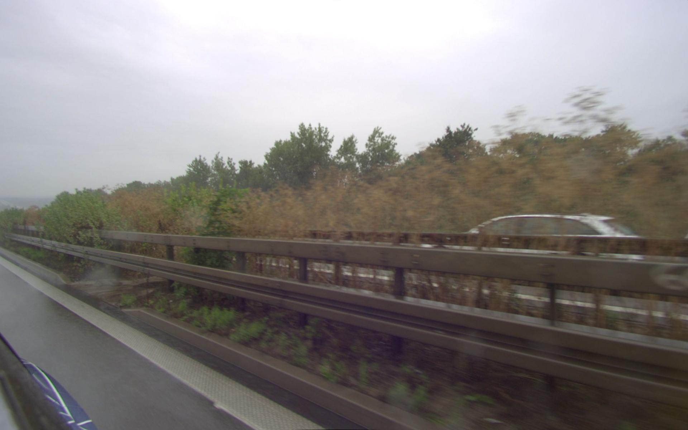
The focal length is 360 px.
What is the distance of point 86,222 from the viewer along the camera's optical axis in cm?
888

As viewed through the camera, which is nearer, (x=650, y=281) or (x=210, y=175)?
(x=650, y=281)

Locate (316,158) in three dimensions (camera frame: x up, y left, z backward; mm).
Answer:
(6302, 2669, -42338)

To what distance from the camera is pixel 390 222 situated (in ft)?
16.2

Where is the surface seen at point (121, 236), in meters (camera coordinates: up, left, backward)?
(-0.48, 4.69, -7.72)

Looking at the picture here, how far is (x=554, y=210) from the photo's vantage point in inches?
118

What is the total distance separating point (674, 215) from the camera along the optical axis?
9.24 feet

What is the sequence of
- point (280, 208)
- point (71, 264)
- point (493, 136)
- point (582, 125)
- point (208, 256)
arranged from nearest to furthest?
point (582, 125) < point (493, 136) < point (280, 208) < point (208, 256) < point (71, 264)

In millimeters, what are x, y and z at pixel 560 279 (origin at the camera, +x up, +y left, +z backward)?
(-426, -1479, -2378)

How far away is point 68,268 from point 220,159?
52238 mm

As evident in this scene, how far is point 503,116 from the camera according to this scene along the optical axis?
10.9 ft

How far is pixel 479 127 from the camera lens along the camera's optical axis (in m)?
3.35

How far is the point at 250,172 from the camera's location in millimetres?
54235

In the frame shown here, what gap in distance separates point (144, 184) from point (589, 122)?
10748 millimetres

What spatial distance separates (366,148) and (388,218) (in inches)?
1322

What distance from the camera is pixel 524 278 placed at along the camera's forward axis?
258 cm

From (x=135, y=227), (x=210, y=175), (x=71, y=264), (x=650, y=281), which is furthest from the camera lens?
(x=210, y=175)

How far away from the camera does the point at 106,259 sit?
8.02 m

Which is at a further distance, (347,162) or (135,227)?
(347,162)

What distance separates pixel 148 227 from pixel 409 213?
7.90 m

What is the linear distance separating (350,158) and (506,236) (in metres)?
36.6

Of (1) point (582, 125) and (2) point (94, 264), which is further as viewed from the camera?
(2) point (94, 264)

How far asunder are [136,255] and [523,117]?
9151 mm
